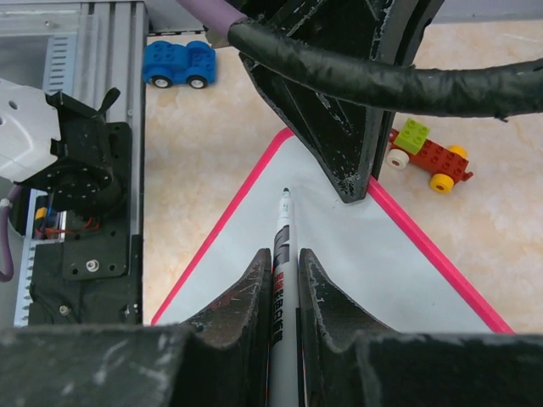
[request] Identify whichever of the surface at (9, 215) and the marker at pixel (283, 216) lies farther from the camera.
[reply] the surface at (9, 215)
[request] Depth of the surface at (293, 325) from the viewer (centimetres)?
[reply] 11.1 centimetres
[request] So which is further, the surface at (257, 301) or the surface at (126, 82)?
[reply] the surface at (126, 82)
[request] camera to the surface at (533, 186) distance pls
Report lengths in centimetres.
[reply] 46.4 centimetres
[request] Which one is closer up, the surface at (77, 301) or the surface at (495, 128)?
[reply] the surface at (77, 301)
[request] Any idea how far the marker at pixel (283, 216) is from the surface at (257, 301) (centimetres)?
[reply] 7.8 centimetres
